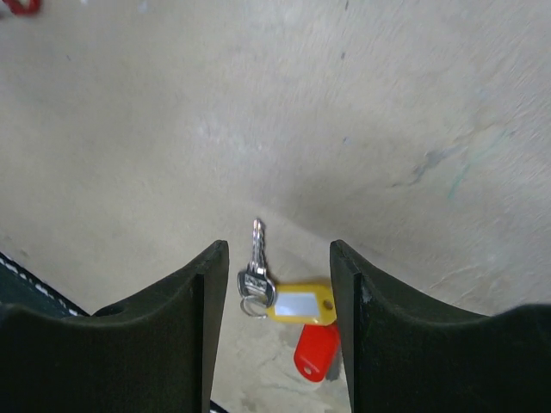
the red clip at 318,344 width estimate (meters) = 0.02
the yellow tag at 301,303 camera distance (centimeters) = 18
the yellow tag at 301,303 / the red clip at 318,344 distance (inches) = 1
